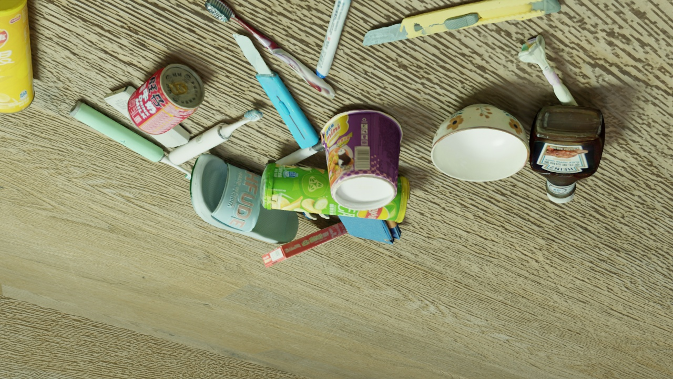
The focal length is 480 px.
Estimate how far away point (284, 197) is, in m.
0.809
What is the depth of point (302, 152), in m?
0.718
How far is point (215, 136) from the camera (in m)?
0.704
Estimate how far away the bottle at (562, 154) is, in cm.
60.4
